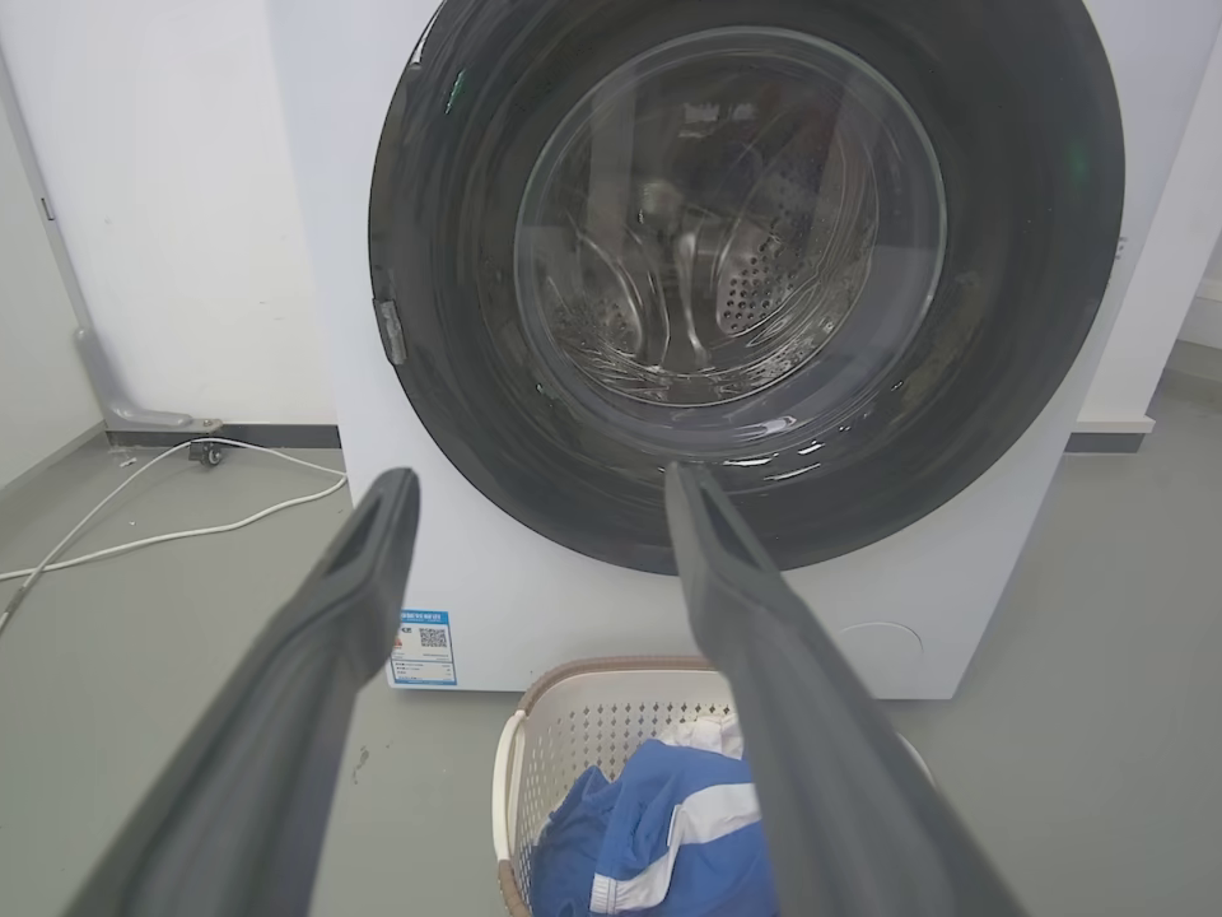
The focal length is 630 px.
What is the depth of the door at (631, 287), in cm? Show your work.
Real size ≈ 49.3 cm
Endpoints: (373, 287), (1105, 287)
Size in pixels = 1105 - 373 = 732 px
Depth = focal length × real size / size in pixels = 630 × 49.3 / 732 = 42.4 cm
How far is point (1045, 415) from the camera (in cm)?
49.5
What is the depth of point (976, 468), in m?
0.468
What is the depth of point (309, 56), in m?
0.393
